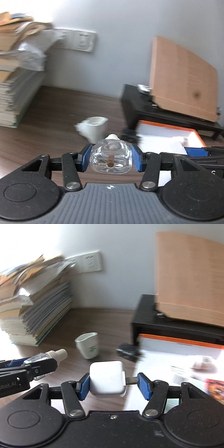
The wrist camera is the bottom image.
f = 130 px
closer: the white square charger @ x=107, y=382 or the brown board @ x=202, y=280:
the white square charger
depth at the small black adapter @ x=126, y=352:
12 inches
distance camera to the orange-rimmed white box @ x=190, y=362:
10 inches
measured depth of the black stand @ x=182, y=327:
10 inches
